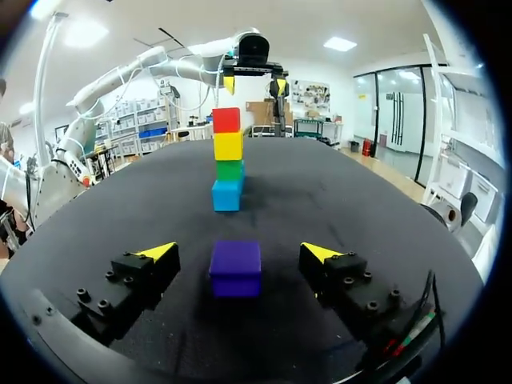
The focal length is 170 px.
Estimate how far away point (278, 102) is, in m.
2.342
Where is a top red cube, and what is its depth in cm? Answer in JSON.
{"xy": [226, 118], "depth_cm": 18.6}
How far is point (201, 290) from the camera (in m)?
0.103
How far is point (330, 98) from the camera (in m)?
3.859
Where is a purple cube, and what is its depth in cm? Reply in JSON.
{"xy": [235, 267], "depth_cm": 8.6}
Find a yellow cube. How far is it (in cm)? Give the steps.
Position in the image: (226, 143)
Edge pixels: (214, 146), (242, 146)
Apparent size = 242 - 214 = 28 px
Physical size ≈ 3.1 cm
Distance = focal length * physical size / apparent size = 170 * 3.1 / 28 = 18.8 cm
